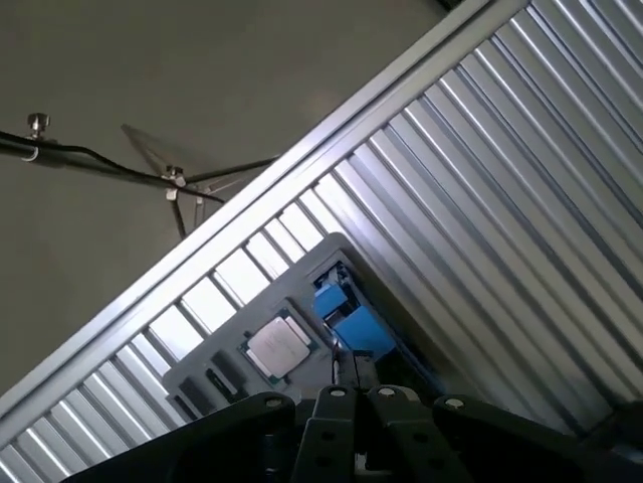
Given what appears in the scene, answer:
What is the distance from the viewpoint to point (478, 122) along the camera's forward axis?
34.3 cm

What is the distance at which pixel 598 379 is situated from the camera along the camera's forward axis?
13.69 inches

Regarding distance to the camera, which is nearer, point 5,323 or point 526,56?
point 526,56

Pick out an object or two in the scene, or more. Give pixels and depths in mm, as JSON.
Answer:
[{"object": "blue rail", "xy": [346, 321], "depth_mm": 189}]

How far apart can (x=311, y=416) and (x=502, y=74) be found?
13.71 inches

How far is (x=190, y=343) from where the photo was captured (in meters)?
0.350

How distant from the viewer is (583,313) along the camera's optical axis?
346mm

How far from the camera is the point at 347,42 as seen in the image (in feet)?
3.494

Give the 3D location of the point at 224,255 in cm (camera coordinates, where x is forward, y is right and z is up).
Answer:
(34.8, -8.7, -1.0)

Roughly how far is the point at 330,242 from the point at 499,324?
16.8 cm

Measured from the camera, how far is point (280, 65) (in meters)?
1.070

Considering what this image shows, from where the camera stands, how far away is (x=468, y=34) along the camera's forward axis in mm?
341

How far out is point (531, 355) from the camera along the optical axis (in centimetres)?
34.8

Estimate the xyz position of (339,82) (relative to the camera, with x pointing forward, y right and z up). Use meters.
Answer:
(1.067, 0.043, 0.439)

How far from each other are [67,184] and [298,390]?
3.503ft

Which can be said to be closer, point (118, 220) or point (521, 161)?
point (521, 161)
